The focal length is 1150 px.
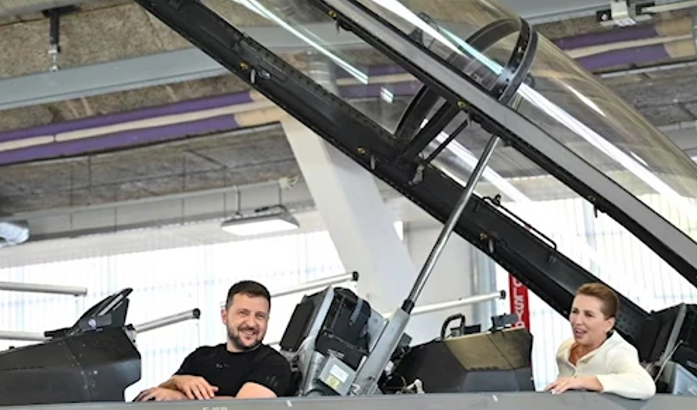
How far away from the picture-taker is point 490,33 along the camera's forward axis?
3342 millimetres

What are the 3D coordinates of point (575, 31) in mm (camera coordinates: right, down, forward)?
(1566, -1197, 7911)

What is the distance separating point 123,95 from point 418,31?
6.38m

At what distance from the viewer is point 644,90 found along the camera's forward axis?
9240mm

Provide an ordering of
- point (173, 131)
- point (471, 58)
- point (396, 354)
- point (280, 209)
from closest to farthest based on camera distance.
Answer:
point (471, 58) → point (396, 354) → point (173, 131) → point (280, 209)

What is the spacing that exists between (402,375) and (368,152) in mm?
765

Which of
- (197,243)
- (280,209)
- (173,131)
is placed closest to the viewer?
(173,131)

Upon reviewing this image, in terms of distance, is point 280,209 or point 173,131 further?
point 280,209

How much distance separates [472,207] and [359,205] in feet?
17.0

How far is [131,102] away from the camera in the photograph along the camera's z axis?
30.5 ft

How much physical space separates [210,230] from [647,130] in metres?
9.98

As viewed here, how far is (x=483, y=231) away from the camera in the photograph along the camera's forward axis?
4023mm

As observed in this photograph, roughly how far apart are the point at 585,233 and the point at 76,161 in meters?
8.04

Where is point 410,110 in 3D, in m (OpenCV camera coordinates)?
(0.20, -0.30, 3.61)

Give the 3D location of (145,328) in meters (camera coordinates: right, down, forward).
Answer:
(-0.84, 0.51, 4.75)

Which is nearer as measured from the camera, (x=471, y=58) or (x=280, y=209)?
(x=471, y=58)

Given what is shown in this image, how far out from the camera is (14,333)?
16.5 feet

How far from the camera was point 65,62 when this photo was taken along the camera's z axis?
806cm

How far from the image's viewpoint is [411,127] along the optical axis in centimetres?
370

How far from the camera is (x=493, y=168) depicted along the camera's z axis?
11.9 ft

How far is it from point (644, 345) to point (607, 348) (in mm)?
640

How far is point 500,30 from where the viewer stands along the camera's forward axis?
3397mm

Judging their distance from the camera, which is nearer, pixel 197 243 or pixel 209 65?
pixel 209 65
